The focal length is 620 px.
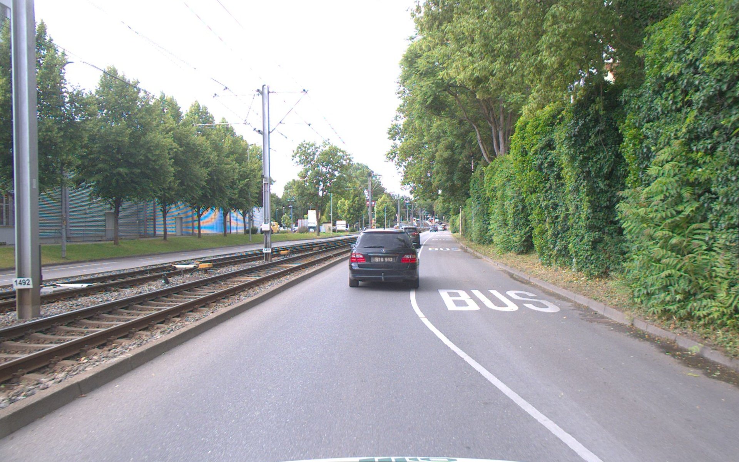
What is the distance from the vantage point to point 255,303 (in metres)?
11.9

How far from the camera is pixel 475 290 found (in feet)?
50.3

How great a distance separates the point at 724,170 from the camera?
26.4 ft

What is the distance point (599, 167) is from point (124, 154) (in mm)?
38298

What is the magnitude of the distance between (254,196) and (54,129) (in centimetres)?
4121

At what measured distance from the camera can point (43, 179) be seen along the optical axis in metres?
34.6

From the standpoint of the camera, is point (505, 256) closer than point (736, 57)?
No

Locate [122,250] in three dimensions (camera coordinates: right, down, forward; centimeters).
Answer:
(-1830, 162, 4506)

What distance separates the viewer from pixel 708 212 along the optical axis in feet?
28.1

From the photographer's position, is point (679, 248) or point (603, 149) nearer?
point (679, 248)

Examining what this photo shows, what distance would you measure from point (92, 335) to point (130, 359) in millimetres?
3088

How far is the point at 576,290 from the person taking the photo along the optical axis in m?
13.8

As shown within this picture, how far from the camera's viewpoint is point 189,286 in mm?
15353

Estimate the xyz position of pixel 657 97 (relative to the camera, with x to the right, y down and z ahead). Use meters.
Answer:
(4.41, -1.93, 9.73)

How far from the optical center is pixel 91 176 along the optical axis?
44614 millimetres

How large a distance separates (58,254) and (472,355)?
1447 inches

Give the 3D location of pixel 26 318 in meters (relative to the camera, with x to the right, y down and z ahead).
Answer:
(-5.75, 1.43, 10.25)

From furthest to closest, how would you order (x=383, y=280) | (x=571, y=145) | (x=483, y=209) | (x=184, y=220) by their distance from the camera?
(x=184, y=220), (x=483, y=209), (x=571, y=145), (x=383, y=280)

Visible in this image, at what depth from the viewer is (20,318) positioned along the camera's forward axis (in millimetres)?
10168

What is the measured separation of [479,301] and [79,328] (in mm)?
7603

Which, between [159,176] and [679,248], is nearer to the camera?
[679,248]

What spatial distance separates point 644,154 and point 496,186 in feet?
69.1

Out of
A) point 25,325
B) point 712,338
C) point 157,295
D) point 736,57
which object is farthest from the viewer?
point 157,295
